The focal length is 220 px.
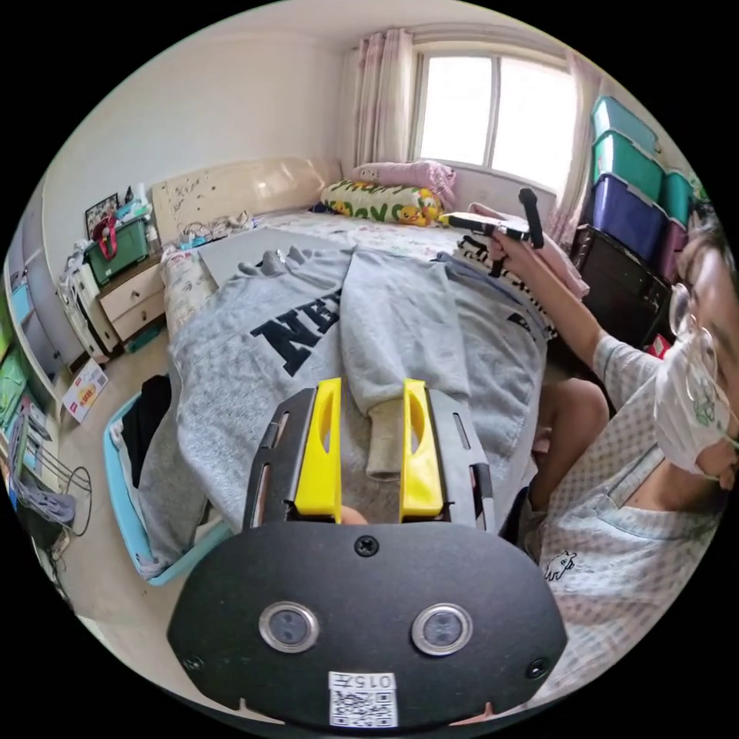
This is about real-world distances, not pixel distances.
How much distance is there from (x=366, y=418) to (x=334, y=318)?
0.329 m

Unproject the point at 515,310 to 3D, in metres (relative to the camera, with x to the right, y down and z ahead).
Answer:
(0.547, -0.249, 0.693)

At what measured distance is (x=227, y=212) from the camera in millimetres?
2133

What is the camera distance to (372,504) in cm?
27.9

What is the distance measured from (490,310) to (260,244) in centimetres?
159.2

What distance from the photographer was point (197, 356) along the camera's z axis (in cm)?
48.8

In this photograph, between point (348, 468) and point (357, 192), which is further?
point (357, 192)

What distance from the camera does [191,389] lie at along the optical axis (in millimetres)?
422

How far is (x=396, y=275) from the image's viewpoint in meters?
0.789

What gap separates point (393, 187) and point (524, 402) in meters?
2.843

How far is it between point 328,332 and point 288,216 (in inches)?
116.45

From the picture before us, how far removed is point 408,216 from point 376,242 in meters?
1.181

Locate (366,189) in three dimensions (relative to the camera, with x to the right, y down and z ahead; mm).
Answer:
(-66, -2376, 2149)

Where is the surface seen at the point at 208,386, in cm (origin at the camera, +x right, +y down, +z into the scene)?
(-38.0, 2.4, 42.0)

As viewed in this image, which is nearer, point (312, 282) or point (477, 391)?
point (477, 391)

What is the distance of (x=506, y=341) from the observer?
546 millimetres

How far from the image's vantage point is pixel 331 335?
0.527 m

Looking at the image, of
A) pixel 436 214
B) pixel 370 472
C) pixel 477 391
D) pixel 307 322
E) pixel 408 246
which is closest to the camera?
pixel 370 472

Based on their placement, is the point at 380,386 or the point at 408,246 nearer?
the point at 380,386

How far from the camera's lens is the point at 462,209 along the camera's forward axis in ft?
7.263

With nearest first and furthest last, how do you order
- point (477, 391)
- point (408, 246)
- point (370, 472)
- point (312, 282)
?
point (370, 472) < point (477, 391) < point (312, 282) < point (408, 246)

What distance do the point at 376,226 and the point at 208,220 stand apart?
2421 mm

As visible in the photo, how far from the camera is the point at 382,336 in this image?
0.492 meters
